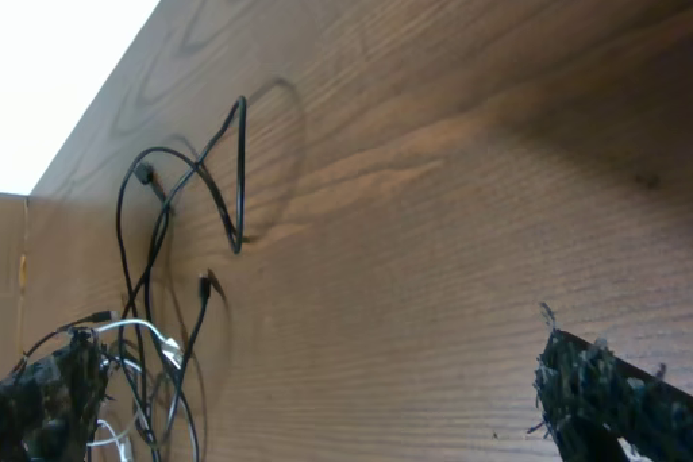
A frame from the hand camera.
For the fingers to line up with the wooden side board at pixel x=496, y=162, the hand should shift 3.4 inches right.
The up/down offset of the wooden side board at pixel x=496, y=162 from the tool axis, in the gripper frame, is 0.3 inches up.
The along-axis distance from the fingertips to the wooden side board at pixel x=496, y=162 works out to 5.0 inches.
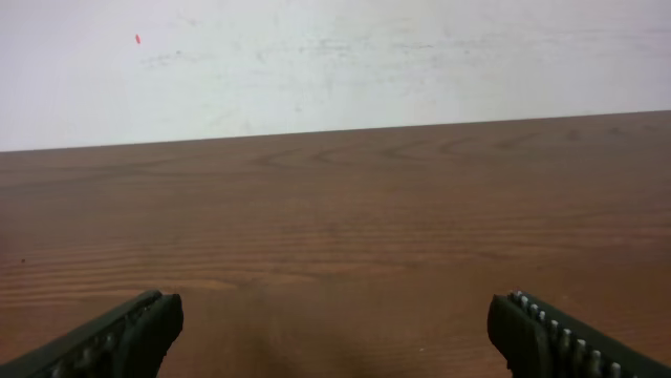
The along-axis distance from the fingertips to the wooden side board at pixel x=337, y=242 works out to 9.2 inches.
